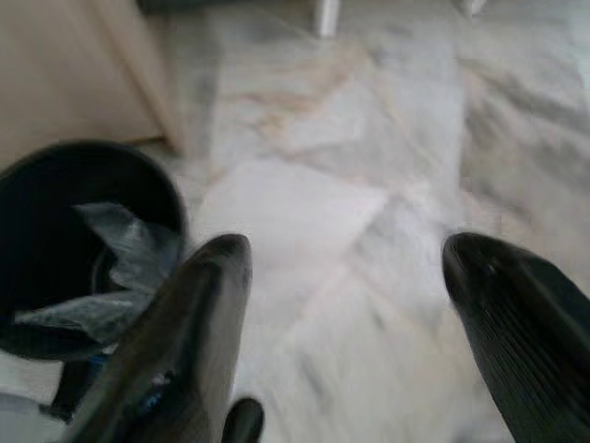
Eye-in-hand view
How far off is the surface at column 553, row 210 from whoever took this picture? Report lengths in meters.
around 0.855m
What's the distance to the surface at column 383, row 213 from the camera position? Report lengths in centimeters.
around 82.0cm
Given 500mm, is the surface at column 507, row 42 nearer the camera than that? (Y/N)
N
